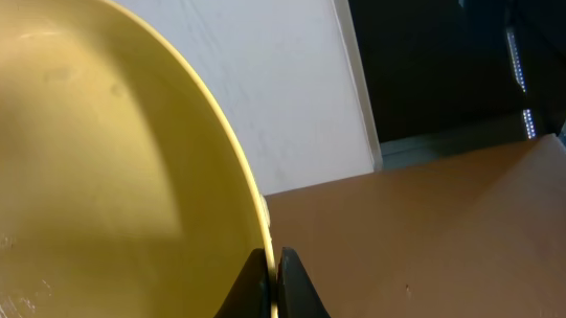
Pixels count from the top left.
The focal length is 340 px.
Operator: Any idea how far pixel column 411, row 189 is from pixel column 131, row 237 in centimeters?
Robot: 78.3
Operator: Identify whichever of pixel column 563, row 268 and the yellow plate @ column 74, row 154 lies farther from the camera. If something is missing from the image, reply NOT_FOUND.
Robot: pixel column 563, row 268
